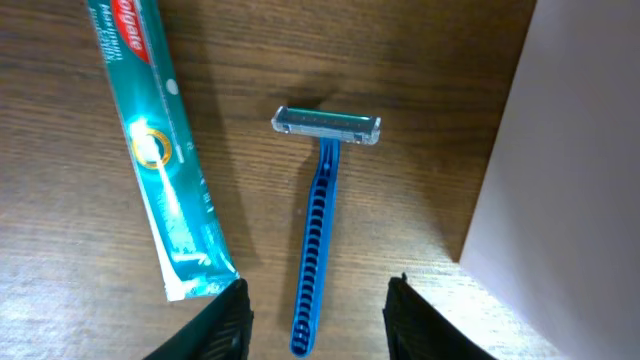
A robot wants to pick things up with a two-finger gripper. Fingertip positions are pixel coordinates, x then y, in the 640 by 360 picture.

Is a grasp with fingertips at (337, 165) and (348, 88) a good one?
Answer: Yes

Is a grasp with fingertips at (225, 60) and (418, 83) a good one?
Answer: No

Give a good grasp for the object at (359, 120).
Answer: [[317, 163], [328, 84]]

